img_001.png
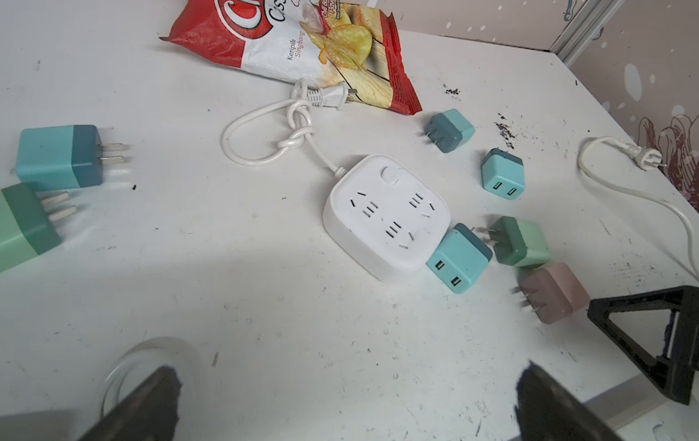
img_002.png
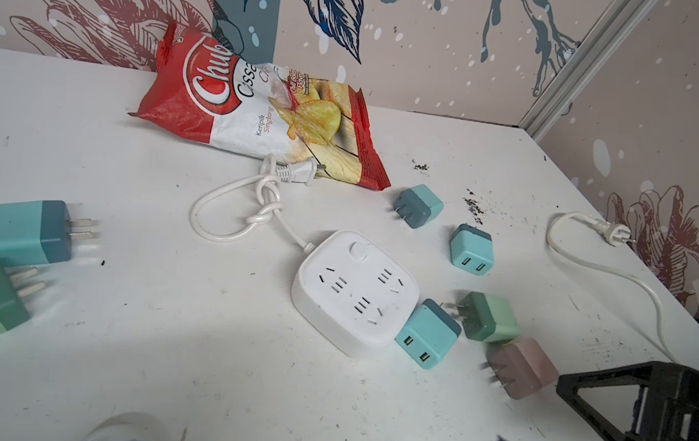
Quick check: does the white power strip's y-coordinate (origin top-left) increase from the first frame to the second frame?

yes

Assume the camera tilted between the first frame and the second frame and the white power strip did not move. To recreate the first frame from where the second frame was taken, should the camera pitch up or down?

down

